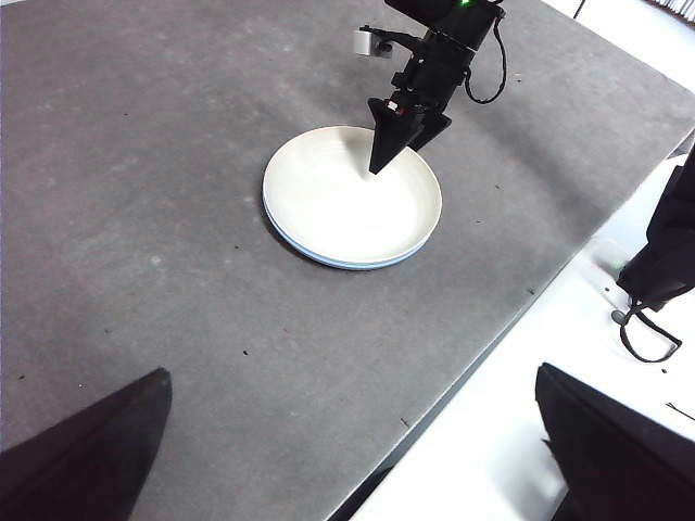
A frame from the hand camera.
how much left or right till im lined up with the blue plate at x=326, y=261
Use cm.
3.2 left
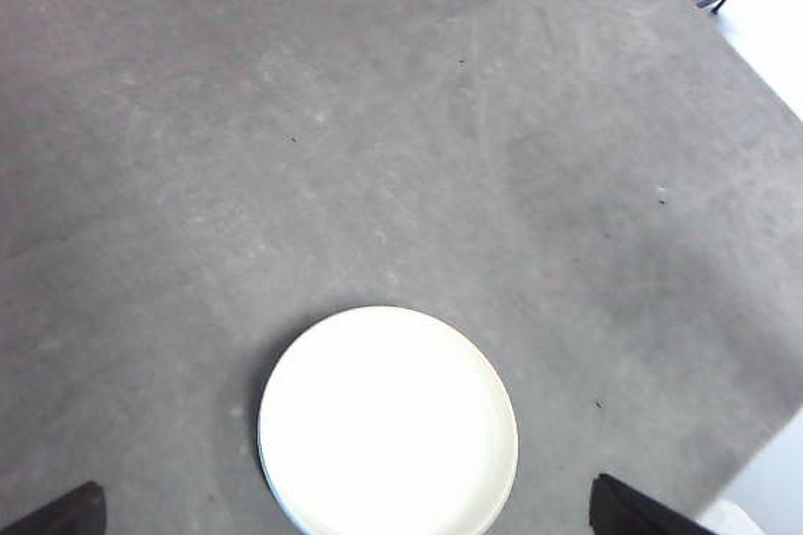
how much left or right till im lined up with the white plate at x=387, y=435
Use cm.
2.7 right
